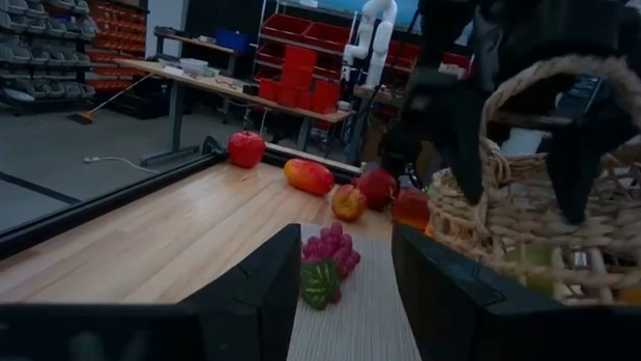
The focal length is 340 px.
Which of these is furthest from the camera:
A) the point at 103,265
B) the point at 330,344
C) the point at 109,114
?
the point at 109,114

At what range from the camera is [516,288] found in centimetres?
6.4

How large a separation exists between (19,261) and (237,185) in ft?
1.14

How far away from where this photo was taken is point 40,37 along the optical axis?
3249 millimetres

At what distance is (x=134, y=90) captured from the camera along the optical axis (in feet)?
12.64

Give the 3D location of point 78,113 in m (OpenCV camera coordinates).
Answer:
(-2.566, -0.708, 3.516)

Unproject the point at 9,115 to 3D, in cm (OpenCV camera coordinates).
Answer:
(-282.7, -58.9, 302.1)

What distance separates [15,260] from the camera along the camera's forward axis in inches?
12.91

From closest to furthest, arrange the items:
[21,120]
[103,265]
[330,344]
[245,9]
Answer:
1. [330,344]
2. [103,265]
3. [21,120]
4. [245,9]

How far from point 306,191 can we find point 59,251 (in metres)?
0.42

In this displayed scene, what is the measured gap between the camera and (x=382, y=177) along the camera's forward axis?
2.178ft

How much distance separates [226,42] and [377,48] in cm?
227.4

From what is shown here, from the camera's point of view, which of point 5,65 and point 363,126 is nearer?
point 363,126

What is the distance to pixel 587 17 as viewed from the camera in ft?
0.70

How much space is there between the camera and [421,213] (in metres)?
0.61

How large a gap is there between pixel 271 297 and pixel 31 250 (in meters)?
0.41

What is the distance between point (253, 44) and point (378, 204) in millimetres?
3705

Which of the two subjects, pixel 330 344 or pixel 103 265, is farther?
pixel 103 265

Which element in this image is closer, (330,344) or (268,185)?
(330,344)

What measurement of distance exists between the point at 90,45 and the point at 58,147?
1595 millimetres

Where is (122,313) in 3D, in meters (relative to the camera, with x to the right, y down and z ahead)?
(-0.020, 0.014, 0.034)

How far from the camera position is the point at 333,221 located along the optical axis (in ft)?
1.90

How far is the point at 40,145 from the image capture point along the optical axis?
258.2 cm
